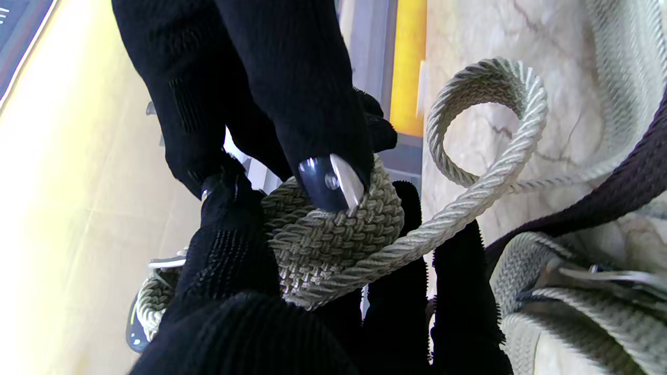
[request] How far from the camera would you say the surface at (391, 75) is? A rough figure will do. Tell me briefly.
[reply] Roughly 53 cm from the viewpoint.
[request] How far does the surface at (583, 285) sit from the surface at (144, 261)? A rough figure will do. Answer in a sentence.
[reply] That's roughly 45 cm.
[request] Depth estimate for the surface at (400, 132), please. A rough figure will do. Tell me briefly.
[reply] Maybe 51 cm.
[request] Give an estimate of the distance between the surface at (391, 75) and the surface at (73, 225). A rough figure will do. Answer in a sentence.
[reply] That's roughly 55 cm.
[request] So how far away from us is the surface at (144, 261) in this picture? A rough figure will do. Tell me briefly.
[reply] Estimated at 38 cm.
